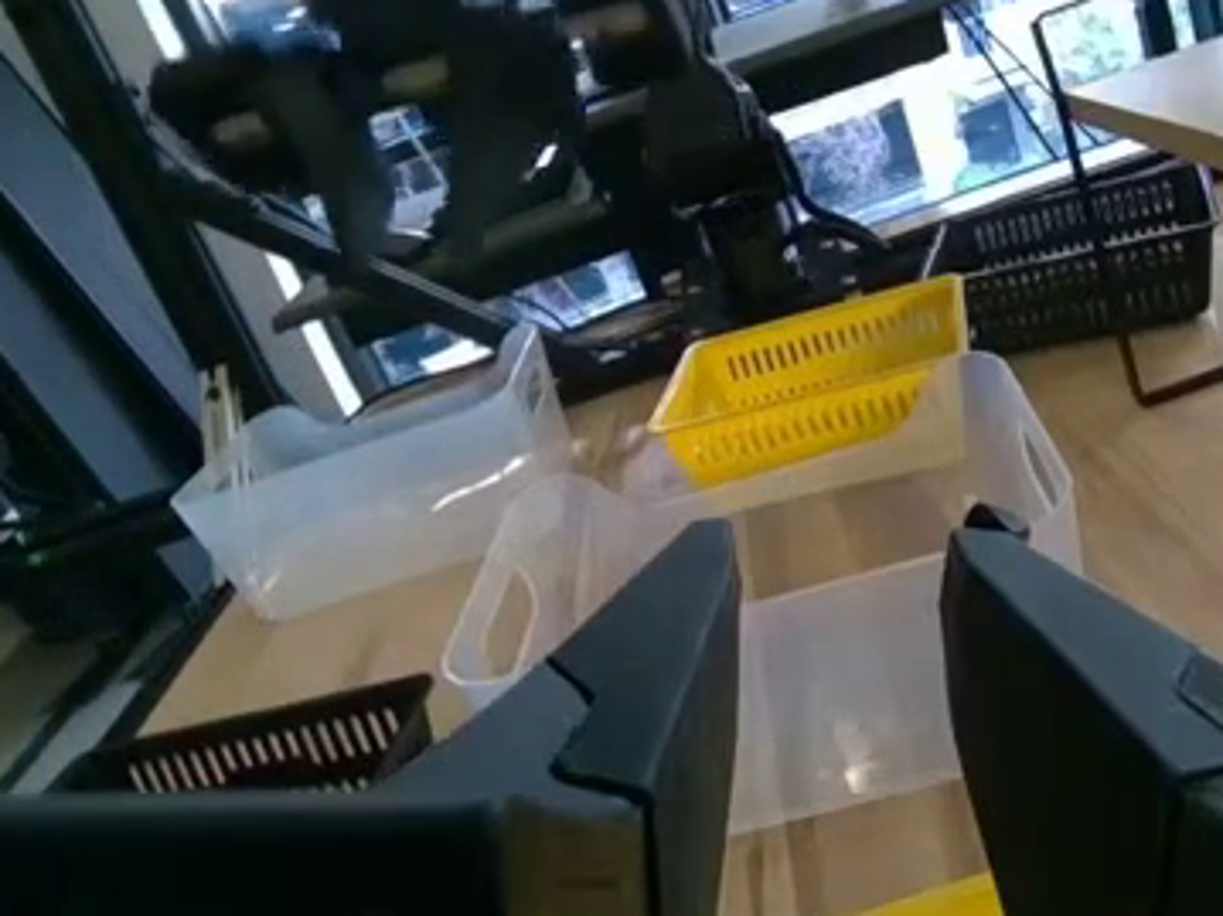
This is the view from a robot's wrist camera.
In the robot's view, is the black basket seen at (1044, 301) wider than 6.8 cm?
Yes.
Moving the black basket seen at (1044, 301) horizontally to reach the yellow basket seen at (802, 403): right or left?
left
